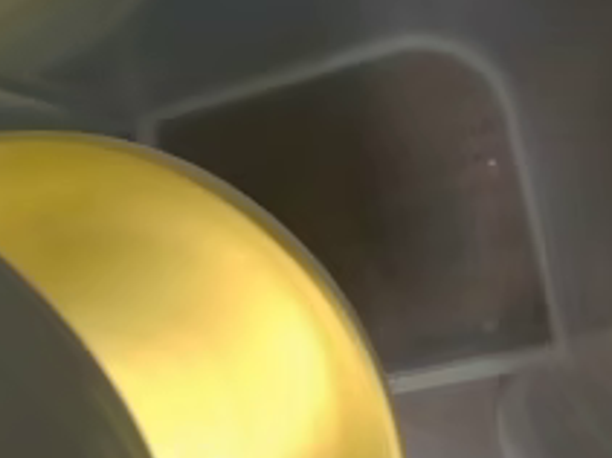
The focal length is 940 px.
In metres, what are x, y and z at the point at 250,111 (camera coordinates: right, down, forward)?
(-0.012, -0.025, 0.203)

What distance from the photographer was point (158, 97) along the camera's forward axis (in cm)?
20.5

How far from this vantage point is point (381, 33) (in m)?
0.199

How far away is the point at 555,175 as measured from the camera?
0.198m

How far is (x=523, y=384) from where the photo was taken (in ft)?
0.658

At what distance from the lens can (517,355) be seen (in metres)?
0.200

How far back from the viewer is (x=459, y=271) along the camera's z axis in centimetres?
20.0

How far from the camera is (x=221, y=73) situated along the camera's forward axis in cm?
20.3

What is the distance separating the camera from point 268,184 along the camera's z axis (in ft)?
0.667

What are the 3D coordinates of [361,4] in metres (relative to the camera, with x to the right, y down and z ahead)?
(0.010, -0.045, 0.200)

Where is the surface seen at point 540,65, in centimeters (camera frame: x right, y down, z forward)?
(4.5, -3.2, 19.7)

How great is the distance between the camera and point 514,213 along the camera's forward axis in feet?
0.653
